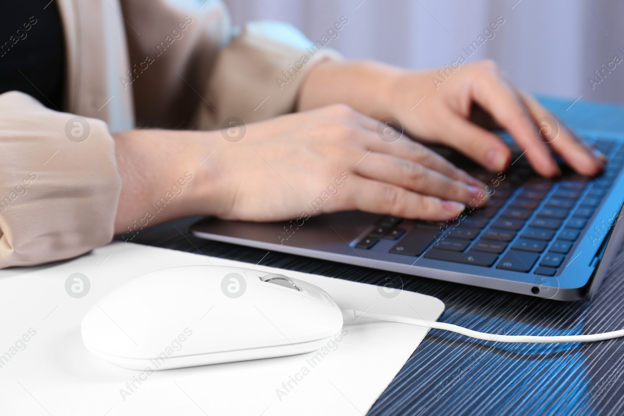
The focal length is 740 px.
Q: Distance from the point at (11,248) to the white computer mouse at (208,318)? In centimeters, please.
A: 11.3 centimeters
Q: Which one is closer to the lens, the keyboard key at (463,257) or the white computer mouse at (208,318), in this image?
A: the white computer mouse
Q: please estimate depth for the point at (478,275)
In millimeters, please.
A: 325 millimeters
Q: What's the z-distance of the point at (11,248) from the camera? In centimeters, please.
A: 33.7 centimeters
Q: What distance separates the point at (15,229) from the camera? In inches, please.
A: 13.2 inches
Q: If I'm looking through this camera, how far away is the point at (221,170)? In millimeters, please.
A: 408 millimeters
